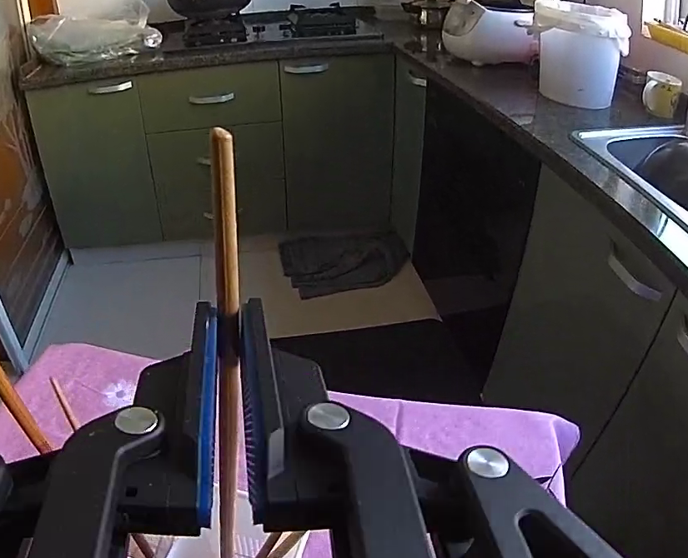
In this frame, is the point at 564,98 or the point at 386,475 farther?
the point at 564,98

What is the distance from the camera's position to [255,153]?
1.729 meters

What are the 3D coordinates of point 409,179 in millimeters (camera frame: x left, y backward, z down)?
(-229, -1718, -329)

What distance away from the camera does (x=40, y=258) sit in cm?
159.8

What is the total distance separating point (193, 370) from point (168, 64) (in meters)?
1.617

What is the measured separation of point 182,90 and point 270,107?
0.989 ft

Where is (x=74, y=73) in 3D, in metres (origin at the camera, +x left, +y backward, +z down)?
(0.862, -1.406, -0.662)

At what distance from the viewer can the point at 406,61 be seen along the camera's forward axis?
1.516 m

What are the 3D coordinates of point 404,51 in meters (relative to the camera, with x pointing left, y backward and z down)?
(-0.215, -1.505, -0.700)

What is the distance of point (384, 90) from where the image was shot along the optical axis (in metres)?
1.683

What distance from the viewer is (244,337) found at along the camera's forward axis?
10.9 centimetres

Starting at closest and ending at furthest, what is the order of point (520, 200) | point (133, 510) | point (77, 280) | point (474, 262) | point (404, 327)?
point (133, 510) → point (520, 200) → point (474, 262) → point (404, 327) → point (77, 280)

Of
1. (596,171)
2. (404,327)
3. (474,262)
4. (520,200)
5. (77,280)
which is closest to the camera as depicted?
(596,171)

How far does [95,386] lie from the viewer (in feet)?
1.710

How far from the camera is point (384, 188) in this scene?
1936 millimetres

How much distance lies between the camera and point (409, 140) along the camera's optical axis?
1.651 m

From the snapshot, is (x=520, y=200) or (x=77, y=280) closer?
(x=520, y=200)

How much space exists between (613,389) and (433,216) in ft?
2.968

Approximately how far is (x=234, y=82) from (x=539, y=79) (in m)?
0.960

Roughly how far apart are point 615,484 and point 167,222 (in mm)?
1670

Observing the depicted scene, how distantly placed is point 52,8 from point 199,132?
89.9 cm

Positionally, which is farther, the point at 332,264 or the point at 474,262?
the point at 332,264

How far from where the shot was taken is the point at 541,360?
1016 millimetres
